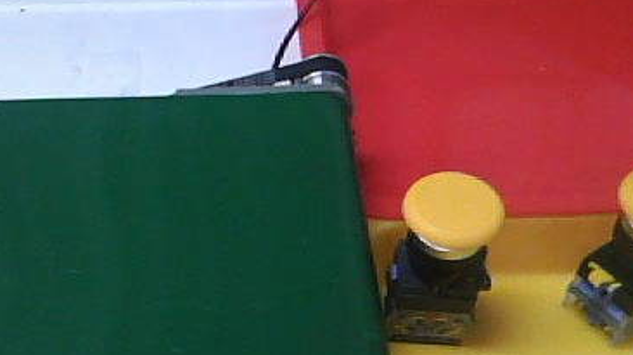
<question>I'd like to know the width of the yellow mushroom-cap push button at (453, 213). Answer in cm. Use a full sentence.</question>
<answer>To fit around the yellow mushroom-cap push button at (453, 213), the fingers should spread 4 cm.</answer>
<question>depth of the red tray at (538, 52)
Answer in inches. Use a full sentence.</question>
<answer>Along the camera's viewing axis, the red tray at (538, 52) is 20 in out.</answer>
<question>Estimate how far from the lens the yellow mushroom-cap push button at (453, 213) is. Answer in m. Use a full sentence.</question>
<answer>Along the camera's viewing axis, the yellow mushroom-cap push button at (453, 213) is 0.32 m out.</answer>
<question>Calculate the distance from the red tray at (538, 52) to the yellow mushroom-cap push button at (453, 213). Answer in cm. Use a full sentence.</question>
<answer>The distance from the red tray at (538, 52) to the yellow mushroom-cap push button at (453, 213) is 23 cm.</answer>
